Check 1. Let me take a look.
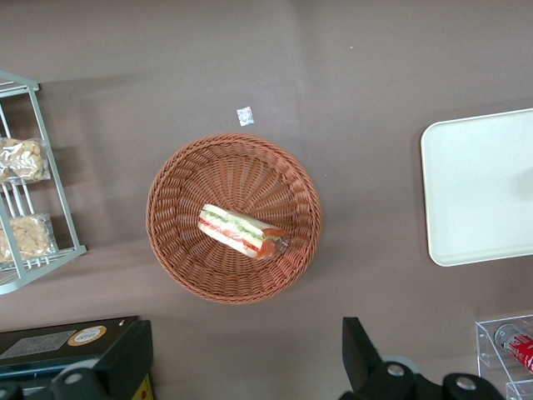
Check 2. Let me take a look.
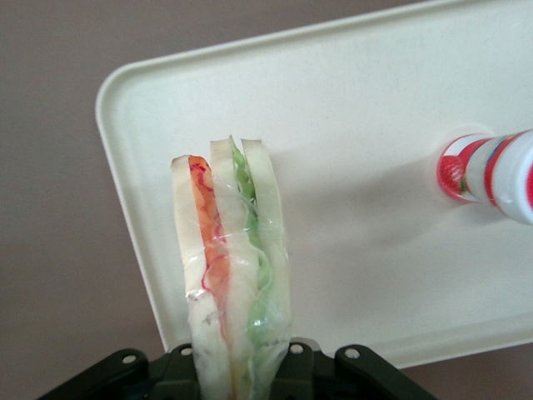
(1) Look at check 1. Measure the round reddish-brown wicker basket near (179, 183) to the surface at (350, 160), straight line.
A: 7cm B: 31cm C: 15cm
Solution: B
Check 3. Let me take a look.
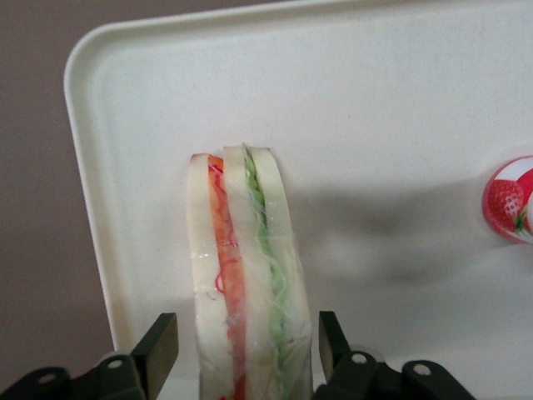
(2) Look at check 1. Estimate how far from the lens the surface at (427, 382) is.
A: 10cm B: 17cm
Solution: A
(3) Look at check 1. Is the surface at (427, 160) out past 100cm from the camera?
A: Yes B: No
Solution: B
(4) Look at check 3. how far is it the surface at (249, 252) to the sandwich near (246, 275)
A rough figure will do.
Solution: 1cm
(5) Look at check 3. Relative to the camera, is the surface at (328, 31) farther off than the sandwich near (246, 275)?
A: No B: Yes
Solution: B
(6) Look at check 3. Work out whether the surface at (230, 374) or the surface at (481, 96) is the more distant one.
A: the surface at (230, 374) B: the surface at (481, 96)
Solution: B
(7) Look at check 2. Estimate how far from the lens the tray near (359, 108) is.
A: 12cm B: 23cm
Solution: B
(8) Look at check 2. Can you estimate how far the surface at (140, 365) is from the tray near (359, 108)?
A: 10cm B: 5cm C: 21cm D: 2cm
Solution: C
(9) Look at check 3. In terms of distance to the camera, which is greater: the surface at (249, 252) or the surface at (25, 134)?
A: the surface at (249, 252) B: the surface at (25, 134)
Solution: B
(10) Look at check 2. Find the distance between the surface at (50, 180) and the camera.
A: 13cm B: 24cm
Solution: B
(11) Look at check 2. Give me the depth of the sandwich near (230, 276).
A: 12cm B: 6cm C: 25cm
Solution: A
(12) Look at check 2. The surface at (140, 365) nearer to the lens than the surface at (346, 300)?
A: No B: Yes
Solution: B
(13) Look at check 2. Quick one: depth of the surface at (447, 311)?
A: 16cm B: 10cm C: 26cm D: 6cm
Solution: C
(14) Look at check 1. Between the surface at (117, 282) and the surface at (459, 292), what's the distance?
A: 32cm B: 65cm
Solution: B
